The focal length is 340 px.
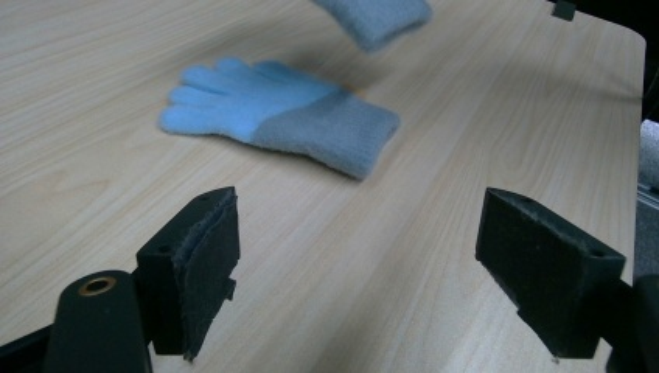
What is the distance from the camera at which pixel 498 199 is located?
0.087 m

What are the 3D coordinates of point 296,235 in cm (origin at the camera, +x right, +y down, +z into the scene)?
(-1.6, 2.3, 15.9)

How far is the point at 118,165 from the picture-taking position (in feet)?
0.566

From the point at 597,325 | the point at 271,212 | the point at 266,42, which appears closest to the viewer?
the point at 597,325

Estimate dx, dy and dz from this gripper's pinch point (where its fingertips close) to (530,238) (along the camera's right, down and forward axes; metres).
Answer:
(0.037, 0.004, -0.037)

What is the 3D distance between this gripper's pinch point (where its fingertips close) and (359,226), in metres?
0.054

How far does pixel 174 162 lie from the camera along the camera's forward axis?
178 mm

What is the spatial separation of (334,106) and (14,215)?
16.3cm

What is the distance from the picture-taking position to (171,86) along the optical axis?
21.5 cm

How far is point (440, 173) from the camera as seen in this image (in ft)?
0.633

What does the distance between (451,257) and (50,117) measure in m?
0.228

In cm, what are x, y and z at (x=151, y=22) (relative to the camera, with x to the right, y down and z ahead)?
(-13.8, -12.7, 25.9)

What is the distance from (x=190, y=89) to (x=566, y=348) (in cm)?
21.5

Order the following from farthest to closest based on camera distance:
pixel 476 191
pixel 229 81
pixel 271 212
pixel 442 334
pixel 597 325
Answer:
1. pixel 229 81
2. pixel 476 191
3. pixel 271 212
4. pixel 442 334
5. pixel 597 325

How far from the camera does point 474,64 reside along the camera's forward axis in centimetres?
27.1

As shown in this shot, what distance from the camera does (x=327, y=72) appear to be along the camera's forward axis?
0.243 meters

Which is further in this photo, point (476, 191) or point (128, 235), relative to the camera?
point (476, 191)

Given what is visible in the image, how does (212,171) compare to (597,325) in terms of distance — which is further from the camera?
(212,171)

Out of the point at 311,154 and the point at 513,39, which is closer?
the point at 311,154

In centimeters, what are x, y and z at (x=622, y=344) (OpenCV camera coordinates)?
(5.4, 2.9, 6.2)

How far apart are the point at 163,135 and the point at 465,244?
0.171 meters

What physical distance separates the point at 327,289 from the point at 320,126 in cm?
8.5

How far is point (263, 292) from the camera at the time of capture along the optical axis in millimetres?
141

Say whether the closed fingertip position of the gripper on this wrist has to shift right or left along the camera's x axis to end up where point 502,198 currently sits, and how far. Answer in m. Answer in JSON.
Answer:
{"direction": "right", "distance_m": 0.035}

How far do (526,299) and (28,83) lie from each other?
274 millimetres

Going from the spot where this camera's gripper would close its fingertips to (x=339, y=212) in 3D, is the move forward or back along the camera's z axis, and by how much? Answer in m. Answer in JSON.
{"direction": "forward", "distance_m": 0.056}

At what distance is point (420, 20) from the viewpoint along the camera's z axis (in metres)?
0.175
